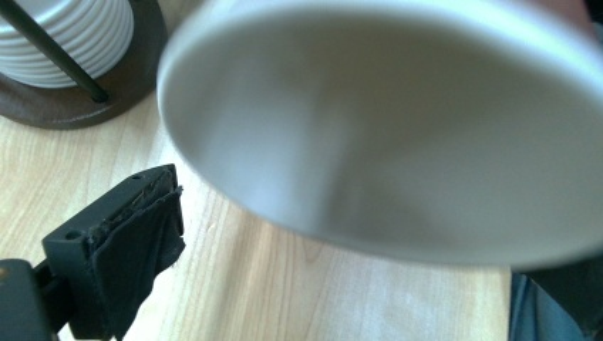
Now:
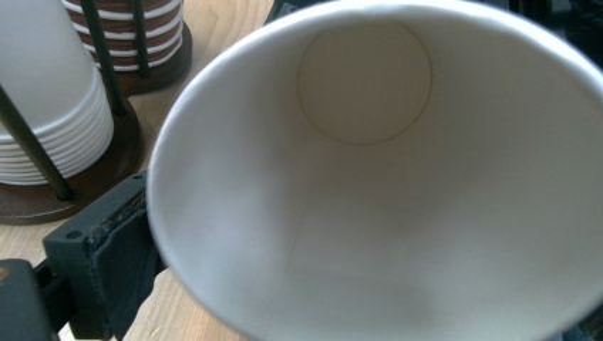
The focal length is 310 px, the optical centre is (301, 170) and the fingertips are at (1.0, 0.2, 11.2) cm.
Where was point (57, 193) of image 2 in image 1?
[91, 95]
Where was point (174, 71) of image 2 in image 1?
out of view
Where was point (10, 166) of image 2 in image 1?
[29, 66]
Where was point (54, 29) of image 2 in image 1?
out of view
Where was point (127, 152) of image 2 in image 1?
[153, 44]
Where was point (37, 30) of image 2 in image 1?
out of view
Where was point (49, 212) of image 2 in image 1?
[88, 115]
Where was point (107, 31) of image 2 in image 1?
out of view
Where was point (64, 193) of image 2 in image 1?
[98, 95]
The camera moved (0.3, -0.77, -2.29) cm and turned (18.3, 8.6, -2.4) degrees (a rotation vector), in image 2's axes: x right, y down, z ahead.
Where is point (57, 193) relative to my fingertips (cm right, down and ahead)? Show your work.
In image 1: (91, 95)
Lens distortion: small
Corrected for the turn = (91, 95) rotated by (-18.3, -8.6, 2.4) degrees = (25, 182)
Parallax in x = 25 - 57 = -32 px
Pixels from centre = 25 - 301 = -276 px
Depth = (focal length × move right - pixels from centre × move ahead) / parallax = (310 × 0.3 - (-276) × (-2.29)) / (-32) = (93 - 632.04) / (-32) = -539.04 / (-32) = 16.8 cm
Right of the camera ≈ -13.4 cm
Down from the camera ≈ 1.3 cm
Offset = (right, down, depth) - fingertips = (-13.4, 1.3, 16.8) - (1.0, 0.2, 11.2) = (-14.4, 1.1, 5.6) cm
Between the fingers? no
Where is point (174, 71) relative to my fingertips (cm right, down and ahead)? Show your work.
In image 1: out of view, so can't triangulate
Depth by eye ≈ 24.0 cm
Right of the camera = (x - centre x) × depth / focal length = (174 - 301) × 24.0 / 310 = -9.8 cm
Down from the camera = (y - centre y) × depth / focal length = (71 - 170) × 24.0 / 310 = -7.7 cm
Offset = (right, down, depth) - fingertips = (-9.8, -7.7, 24.0) - (1.0, 0.2, 11.2) = (-10.8, -7.9, 12.8) cm
Between the fingers? no
